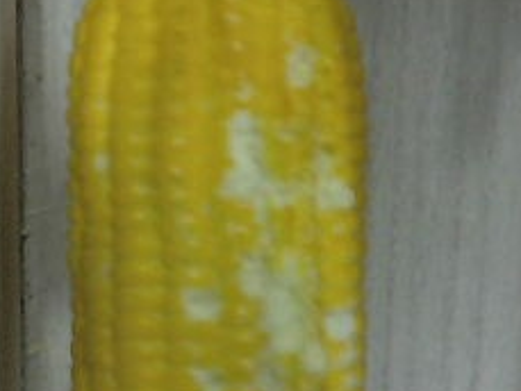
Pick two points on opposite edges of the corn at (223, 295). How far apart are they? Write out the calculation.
Actual size ≈ 4.9 cm
Endpoints: (73, 295), (360, 295)
Apparent size = 360 − 73 = 287 px
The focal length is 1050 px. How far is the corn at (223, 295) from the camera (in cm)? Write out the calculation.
Depth = focal length × actual size ÷ apparent size = 1050 × 4.9 ÷ 287 = 17.9 cm
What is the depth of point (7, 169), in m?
0.19
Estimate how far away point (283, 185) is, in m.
0.17
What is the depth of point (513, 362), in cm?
22.1
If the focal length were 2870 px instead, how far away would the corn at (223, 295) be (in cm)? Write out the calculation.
Depth = focal length × actual size ÷ apparent size = 2870 × 4.9 ÷ 287 = 49.0 cm
